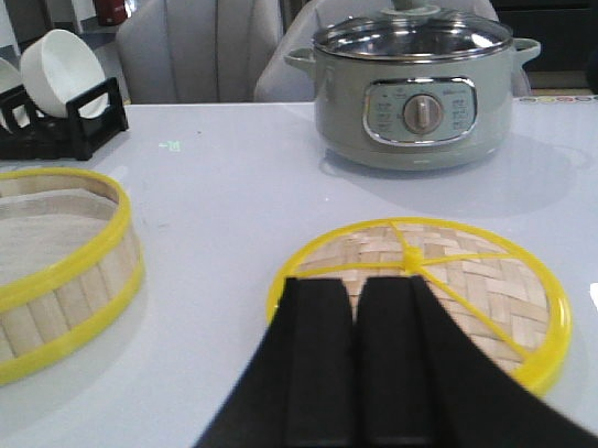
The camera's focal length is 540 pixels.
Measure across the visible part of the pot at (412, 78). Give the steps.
Real size ≈ 26.0 cm
Opposite edges: (315, 35), (507, 133)
Size in the image = √((507 − 315)² + (133 − 35)²) = 216 px
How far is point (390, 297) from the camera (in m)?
0.108
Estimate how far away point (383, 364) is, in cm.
8.9
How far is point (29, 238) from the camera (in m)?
0.482
